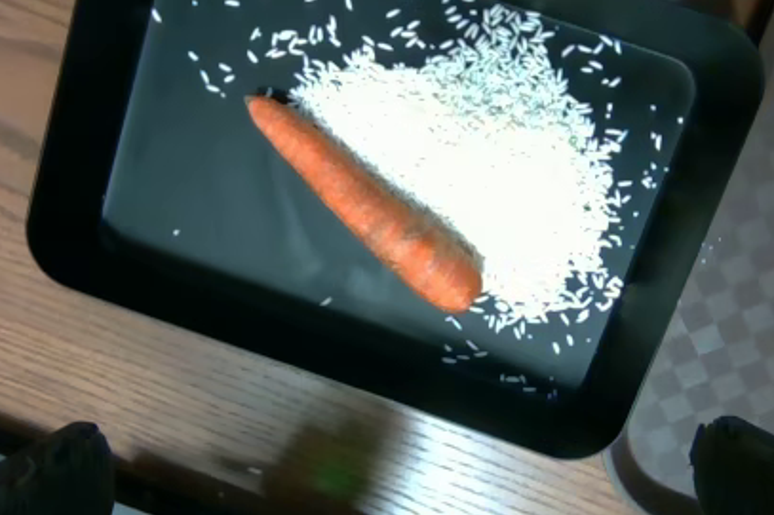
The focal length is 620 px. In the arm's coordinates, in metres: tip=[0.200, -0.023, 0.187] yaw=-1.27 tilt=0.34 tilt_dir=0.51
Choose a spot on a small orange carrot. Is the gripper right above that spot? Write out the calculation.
Small orange carrot: pixel (413, 244)
Where the gripper would land: (425, 263)
Gap right in the image ≈ -0.006 m
Gap up in the image ≈ 0.009 m
Image right, in the arm's axes = (cos(yaw), sin(yaw)) = (cos(-1.27), sin(-1.27)) = (0.296, -0.955)
Image up, in the arm's axes = (-sin(yaw), cos(yaw)) = (0.955, 0.296)
Move = gap right · image right + gap up · image up = -0.006 · (0.296, -0.955) + 0.009 · (0.955, 0.296) = (0.007, 0.008) m
New position = tip + move = (0.200, -0.023) + (0.007, 0.008) = (0.207, -0.015) m
Distance to move = √(0.007² + 0.008²) = 0.011 m
Lined up (within 0.02 m)? 0.011 < 0.02, so yes
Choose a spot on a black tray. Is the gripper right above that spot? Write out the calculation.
Black tray: pixel (134, 173)
Where the gripper would land: (425, 263)
Gap right in the image ≈ -0.142 m
Gap up in the image ≈ 0.037 m
Image right, in the arm's axes = (cos(yaw), sin(yaw)) = (cos(-1.27), sin(-1.27)) = (0.296, -0.955)
Image up, in the arm's axes = (-sin(yaw), cos(yaw)) = (0.955, 0.296)
Move = gap right · image right + gap up · image up = -0.142 · (0.296, -0.955) + 0.037 · (0.955, 0.296) = (-0.007, 0.147) m
New position = tip + move = (0.200, -0.023) + (-0.007, 0.147) = (0.193, 0.124) m
Distance to move = √((-0.007)² + 0.147²) = 0.147 m
Lined up (within 0.02 m)? 0.147 ≥ 0.02, so no
